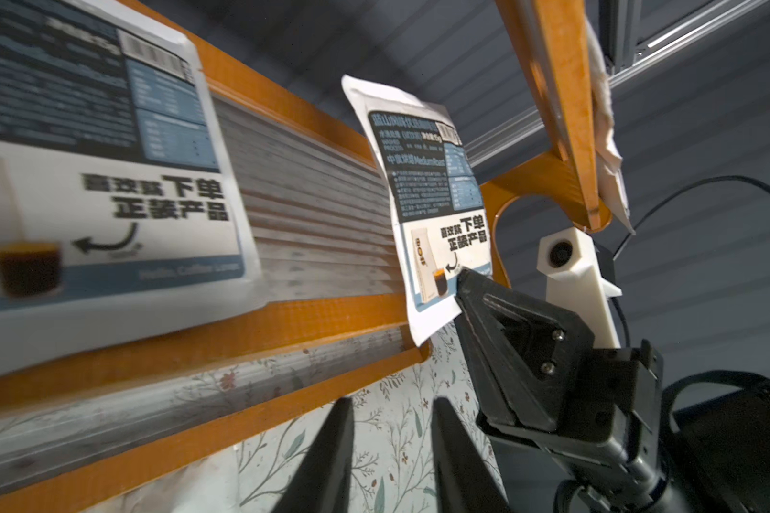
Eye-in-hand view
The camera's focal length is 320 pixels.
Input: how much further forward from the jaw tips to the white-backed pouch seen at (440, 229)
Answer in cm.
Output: 8.8
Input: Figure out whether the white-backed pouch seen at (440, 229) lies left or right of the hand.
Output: right
